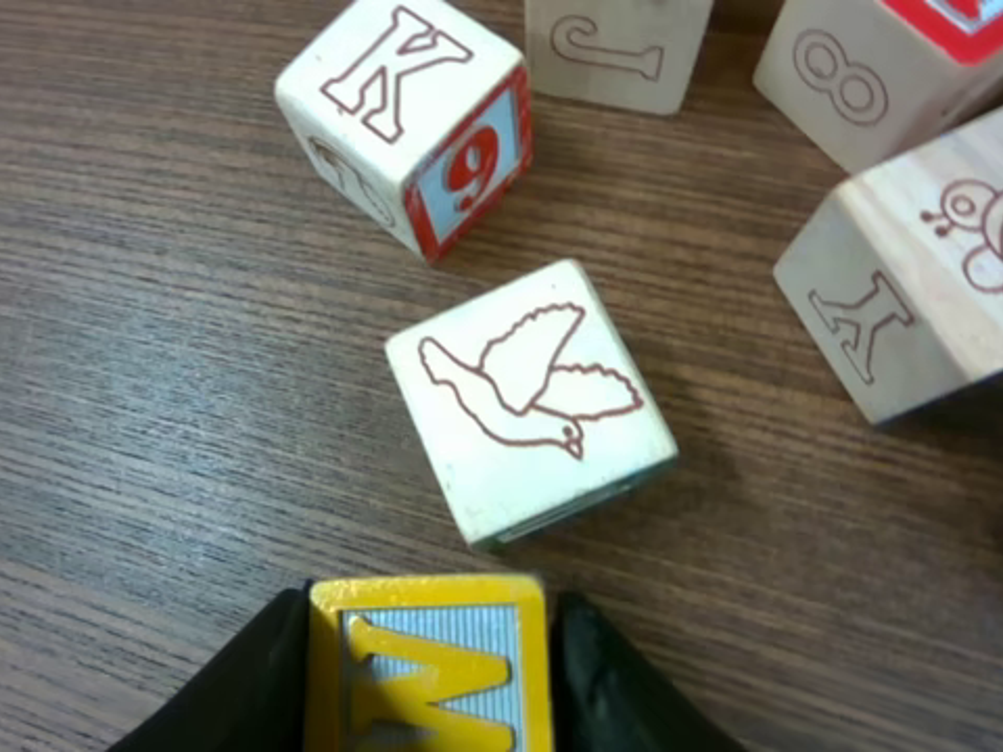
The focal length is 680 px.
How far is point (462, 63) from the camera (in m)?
0.107
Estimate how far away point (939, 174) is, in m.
0.089
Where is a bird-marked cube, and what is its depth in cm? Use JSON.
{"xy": [525, 389], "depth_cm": 9.1}
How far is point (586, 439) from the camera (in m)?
0.087
